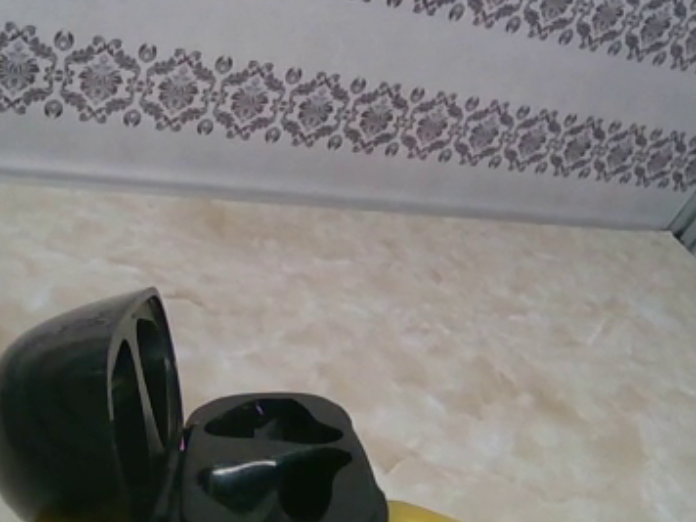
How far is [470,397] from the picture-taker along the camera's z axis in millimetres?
550

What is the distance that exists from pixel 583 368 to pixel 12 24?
1.628ft

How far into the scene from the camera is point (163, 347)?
0.096 m

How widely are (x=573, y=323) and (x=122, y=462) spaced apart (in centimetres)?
64.3

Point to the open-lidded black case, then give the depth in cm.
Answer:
(270, 501), 8.1 cm

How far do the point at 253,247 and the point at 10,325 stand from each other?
200 mm

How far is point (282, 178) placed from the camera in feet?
2.228

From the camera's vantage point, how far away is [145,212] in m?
0.570

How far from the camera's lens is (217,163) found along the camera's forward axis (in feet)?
2.110

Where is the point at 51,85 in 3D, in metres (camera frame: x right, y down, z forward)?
(-0.215, -0.128, 0.541)

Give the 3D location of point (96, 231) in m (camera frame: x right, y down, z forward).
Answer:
(-0.179, -0.021, 0.534)

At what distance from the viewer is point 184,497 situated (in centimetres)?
7.4

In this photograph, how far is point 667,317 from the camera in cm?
74.0

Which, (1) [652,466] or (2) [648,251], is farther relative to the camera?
(2) [648,251]

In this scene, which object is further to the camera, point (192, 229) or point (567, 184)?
point (567, 184)

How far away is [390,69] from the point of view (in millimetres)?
646

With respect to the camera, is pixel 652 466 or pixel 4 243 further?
pixel 652 466

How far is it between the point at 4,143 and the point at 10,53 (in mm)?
74
